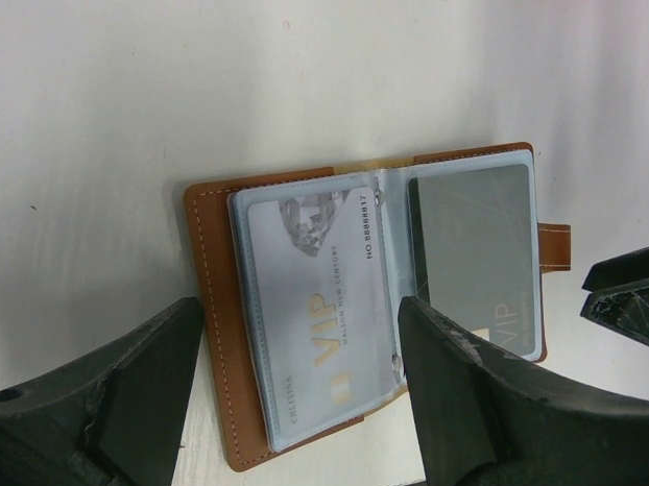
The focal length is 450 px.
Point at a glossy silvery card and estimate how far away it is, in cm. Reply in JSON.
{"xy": [314, 273], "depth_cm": 15.9}
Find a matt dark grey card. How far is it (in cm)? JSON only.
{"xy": [471, 205], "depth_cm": 18.7}
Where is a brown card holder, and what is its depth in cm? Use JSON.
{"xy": [240, 411], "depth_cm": 15.5}
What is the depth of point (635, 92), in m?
0.304
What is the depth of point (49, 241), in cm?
12.8
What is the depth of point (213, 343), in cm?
14.9
